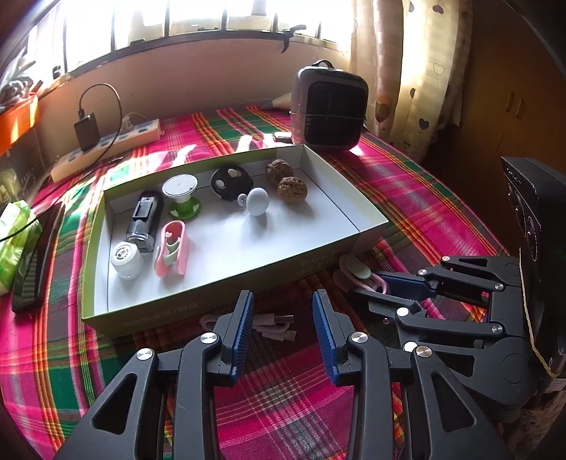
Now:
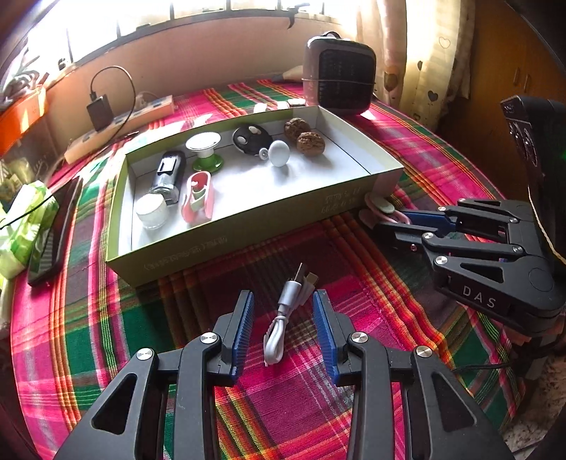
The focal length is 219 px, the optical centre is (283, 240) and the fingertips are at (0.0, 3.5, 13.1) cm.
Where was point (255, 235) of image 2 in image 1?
[227, 297]
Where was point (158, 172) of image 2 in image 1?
[134, 217]
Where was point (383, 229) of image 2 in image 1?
[359, 293]
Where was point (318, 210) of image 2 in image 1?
[293, 274]
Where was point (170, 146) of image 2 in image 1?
[148, 185]
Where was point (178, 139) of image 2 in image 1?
[157, 178]
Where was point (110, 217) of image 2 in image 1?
[86, 261]
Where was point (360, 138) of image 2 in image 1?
[345, 185]
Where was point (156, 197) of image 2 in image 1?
[130, 247]
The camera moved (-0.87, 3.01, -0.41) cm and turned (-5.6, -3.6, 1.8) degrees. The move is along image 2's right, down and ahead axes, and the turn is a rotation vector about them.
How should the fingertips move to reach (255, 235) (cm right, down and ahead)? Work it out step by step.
In image 1: (227, 297)
Lens distortion: too large to triangulate
Depth ~ 14.6 cm
Right of the camera = (x - centre x) * depth / focal length = (255 - 283) * 14.6 / 219 = -1.9 cm
Down from the camera = (y - centre y) * depth / focal length = (235 - 240) * 14.6 / 219 = -0.3 cm
From the fingertips = (right, down, depth) - fingertips = (-1.9, -0.3, 14.6) - (0.0, 3.5, 13.1) = (-1.9, -3.8, 1.5) cm
Between the fingers? no
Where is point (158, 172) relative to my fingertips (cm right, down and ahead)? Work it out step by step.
In image 1: (134, 217)
Lens distortion: too large to triangulate
Depth ~ 16.8 cm
Right of the camera ~ -11.3 cm
Down from the camera ~ -6.1 cm
From the fingertips = (right, down, depth) - fingertips = (-11.3, -6.1, 16.8) - (0.0, 3.5, 13.1) = (-11.3, -9.6, 3.7) cm
Between the fingers? no
